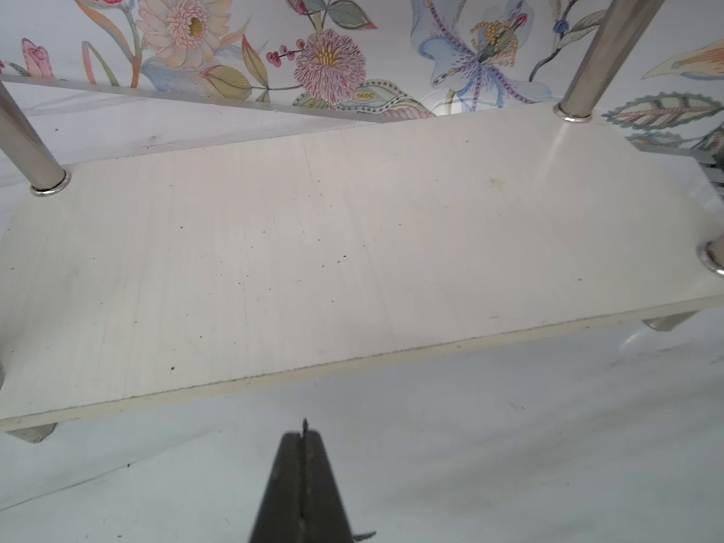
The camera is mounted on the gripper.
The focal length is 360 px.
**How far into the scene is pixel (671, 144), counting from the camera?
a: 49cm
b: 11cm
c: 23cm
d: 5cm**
a

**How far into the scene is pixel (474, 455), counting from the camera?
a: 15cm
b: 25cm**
b

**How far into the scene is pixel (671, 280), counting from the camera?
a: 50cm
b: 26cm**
b

